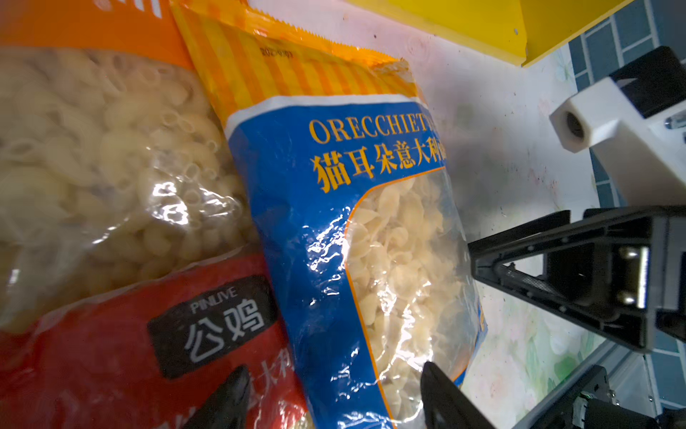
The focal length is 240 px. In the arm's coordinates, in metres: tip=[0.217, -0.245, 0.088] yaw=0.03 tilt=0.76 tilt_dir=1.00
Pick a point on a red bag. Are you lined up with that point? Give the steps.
Red bag: at (111, 353)
Spot straight below the gripper: (321, 366)
Error right in the picture ≈ -0.075 m
Error up in the picture ≈ 0.010 m
Picture right, in the arm's axes = (cos(yaw), sin(yaw)) = (cos(0.03), sin(0.03)) = (1.000, 0.030)
Picture up, in the arm's axes = (-sin(yaw), cos(yaw)) = (-0.030, 1.000)
Move = error right × picture right + error up × picture up = -0.075 × (1.000, 0.030) + 0.010 × (-0.030, 1.000) = (-0.075, 0.008) m
Target = tip + move = (0.217, -0.245) + (-0.075, 0.008) = (0.142, -0.237) m
Length of the move = √((-0.075)² + 0.008²) = 0.075 m
Lined up (within 0.02 m)? 0.075 ≥ 0.02, so no
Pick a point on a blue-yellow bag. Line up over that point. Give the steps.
Blue-yellow bag: at (334, 229)
Spot straight below the gripper: (321, 366)
Error right in the picture ≈ 0.004 m
Error up in the picture ≈ 0.054 m
Picture right, in the arm's axes = (cos(yaw), sin(yaw)) = (cos(0.03), sin(0.03)) = (1.000, 0.030)
Picture up, in the arm's axes = (-sin(yaw), cos(yaw)) = (-0.030, 1.000)
Move = error right × picture right + error up × picture up = 0.004 × (1.000, 0.030) + 0.054 × (-0.030, 1.000) = (0.002, 0.054) m
Target = tip + move = (0.217, -0.245) + (0.002, 0.054) = (0.219, -0.191) m
Length of the move = √(0.002² + 0.054²) = 0.054 m
Lined up already (within 0.02 m)? 0.054 ≥ 0.02, so no
